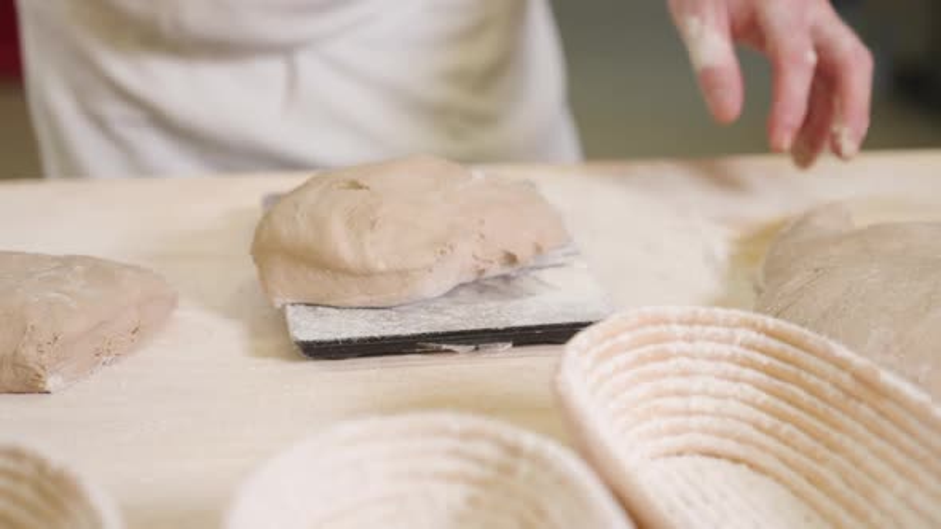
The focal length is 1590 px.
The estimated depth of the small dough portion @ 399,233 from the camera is 102.9 cm.
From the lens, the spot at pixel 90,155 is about 134.7 cm away.
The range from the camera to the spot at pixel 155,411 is 94.8 cm.
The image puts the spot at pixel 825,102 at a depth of 123.4 cm.
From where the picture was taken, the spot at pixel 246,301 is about 107.5 cm away.
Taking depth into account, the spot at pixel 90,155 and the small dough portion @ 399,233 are 42.7 cm apart.
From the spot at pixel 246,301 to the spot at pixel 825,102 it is 48.0 cm.
